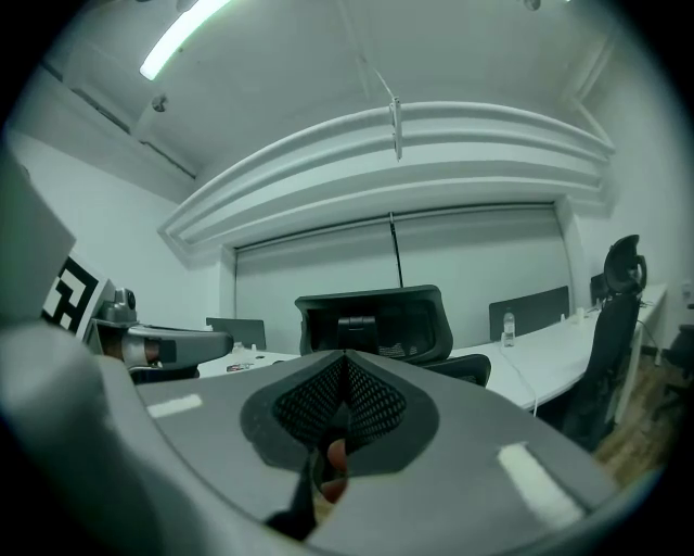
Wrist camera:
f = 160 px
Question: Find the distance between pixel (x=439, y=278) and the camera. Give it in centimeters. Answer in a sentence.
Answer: From the viewpoint of this photo, pixel (x=439, y=278) is 111.5 centimeters away.

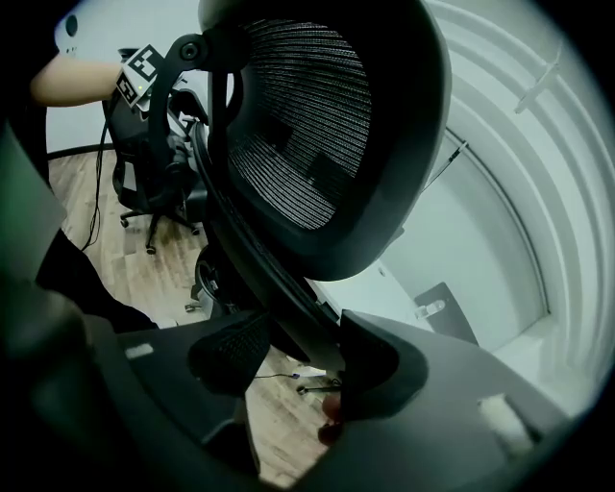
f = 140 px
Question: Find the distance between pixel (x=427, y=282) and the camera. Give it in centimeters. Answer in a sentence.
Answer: From the viewpoint of this photo, pixel (x=427, y=282) is 86.9 centimeters away.

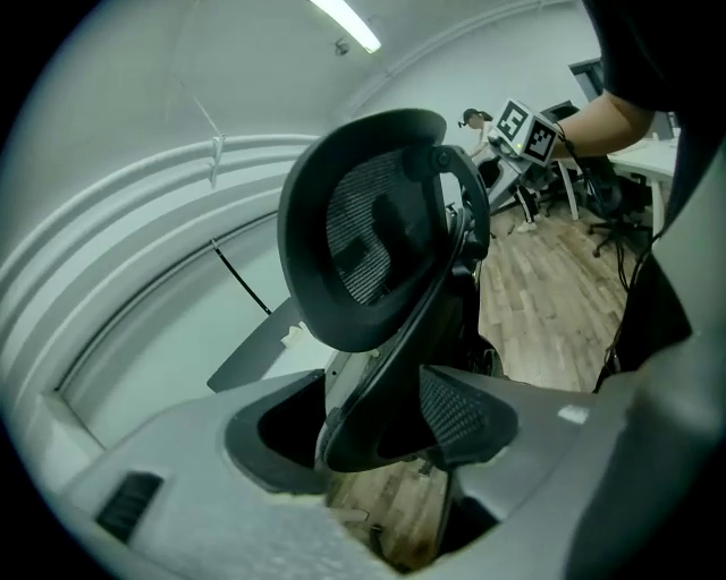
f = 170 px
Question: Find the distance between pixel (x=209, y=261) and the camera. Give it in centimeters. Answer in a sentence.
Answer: From the viewpoint of this photo, pixel (x=209, y=261) is 106.1 centimeters away.

